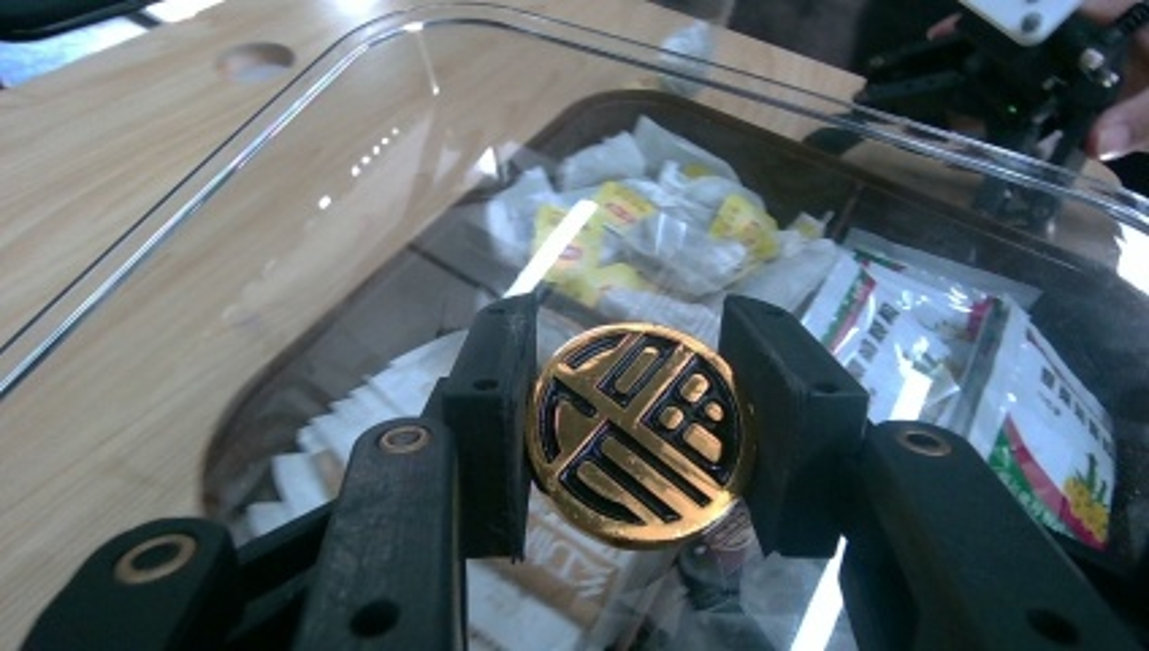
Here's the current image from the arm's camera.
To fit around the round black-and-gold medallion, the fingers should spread 33 mm.
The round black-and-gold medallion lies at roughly 91 mm from the camera.
